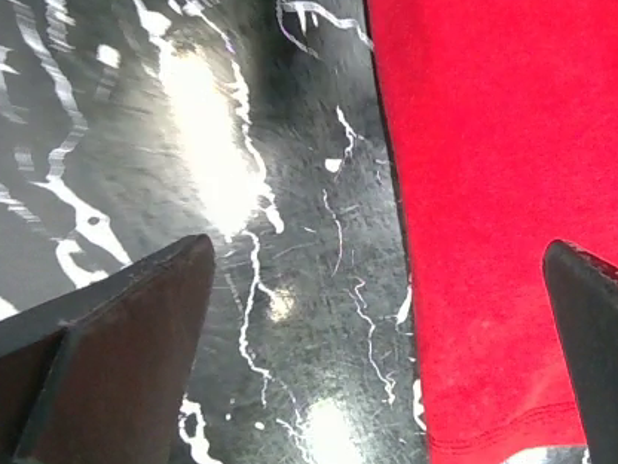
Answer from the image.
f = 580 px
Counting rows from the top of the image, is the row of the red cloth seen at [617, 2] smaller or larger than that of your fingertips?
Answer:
Smaller.
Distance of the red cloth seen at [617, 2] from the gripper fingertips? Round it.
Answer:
About 13 centimetres.
